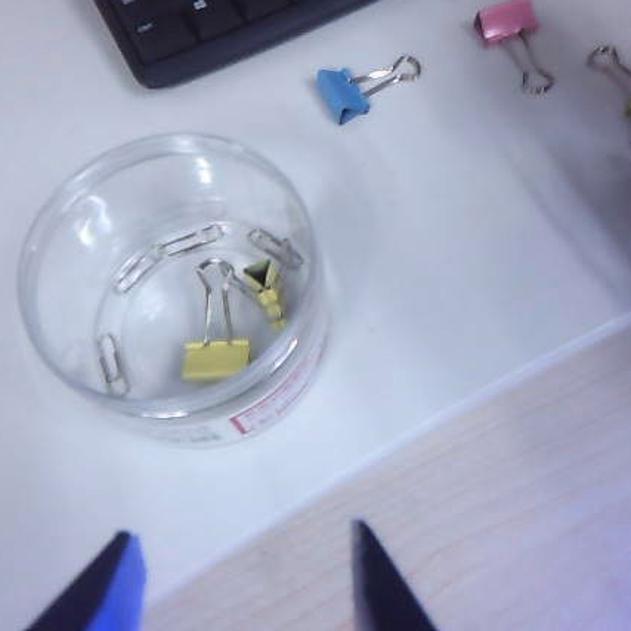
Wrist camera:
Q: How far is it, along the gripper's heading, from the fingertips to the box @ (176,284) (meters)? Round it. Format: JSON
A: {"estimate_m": 0.18}
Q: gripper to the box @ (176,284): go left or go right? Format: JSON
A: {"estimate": "left"}
